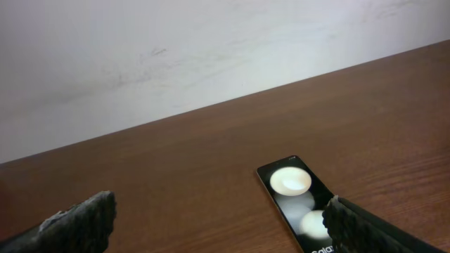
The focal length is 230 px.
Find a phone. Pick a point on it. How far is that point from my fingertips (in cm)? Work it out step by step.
Where the fingertips would meet: at (223, 207), depth ≈ 9.5 cm
Phone: at (300, 194), depth ≈ 30.0 cm
Ahead = object depth - fingertip depth = 30.0 - 9.5 = 20.5 cm
Right of the fingertips ≈ 10.0 cm
Down from the fingertips ≈ 5.5 cm
Total distance = √(ahead² + right² + down²) = √(20.5² + 10.0² + 5.5²) = 23.5 cm
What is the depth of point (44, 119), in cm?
57.7
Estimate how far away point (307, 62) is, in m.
0.623
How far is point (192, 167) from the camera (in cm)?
41.3
